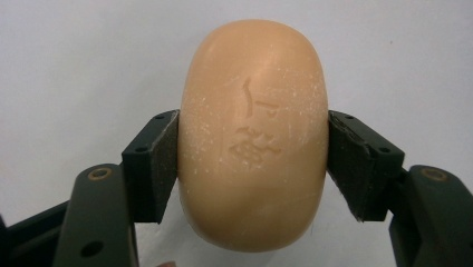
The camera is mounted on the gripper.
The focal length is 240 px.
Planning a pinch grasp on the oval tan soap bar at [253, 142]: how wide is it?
That'd be about 5.5 centimeters.
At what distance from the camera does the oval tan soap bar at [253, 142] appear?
Estimated at 8.0 centimeters.
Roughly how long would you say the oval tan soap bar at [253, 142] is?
I'd put the oval tan soap bar at [253, 142] at 8.6 centimeters.
